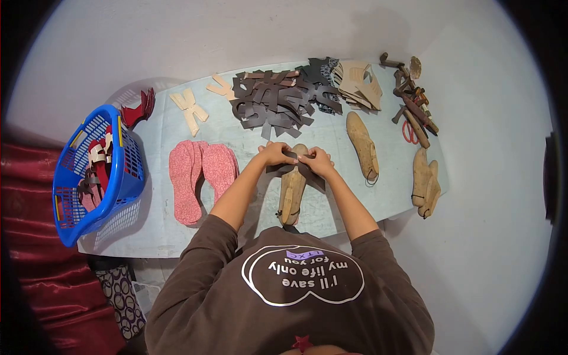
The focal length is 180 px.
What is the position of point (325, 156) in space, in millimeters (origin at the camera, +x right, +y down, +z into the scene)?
(135, -62, 512)

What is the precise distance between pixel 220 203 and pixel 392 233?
1.333 m

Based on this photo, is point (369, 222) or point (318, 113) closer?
point (369, 222)

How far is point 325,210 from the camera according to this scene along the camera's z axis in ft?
1.869

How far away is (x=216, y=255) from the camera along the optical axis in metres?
0.257

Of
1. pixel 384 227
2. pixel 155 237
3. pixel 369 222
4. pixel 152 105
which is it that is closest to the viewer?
pixel 369 222

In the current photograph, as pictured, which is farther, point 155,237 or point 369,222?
point 155,237

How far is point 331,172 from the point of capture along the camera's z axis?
1.521 feet

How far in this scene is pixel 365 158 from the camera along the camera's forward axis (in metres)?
0.562

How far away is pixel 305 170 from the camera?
0.539m

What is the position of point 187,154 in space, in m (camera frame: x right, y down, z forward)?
(-0.287, -0.074, 0.520)

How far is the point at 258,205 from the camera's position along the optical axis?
0.569 metres

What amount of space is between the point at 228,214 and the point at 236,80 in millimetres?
536

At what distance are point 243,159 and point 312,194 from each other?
0.253m

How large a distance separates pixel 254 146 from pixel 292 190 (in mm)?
210

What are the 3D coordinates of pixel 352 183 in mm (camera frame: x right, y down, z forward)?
(253, 16, 590)

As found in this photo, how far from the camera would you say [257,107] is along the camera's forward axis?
59.9cm

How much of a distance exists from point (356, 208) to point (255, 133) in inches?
15.84

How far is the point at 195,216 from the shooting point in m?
0.489

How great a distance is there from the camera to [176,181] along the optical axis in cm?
50.5

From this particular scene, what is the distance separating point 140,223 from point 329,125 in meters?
0.796

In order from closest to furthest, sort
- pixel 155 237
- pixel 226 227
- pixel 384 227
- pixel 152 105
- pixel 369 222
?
1. pixel 226 227
2. pixel 369 222
3. pixel 155 237
4. pixel 152 105
5. pixel 384 227

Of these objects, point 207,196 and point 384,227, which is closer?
point 207,196
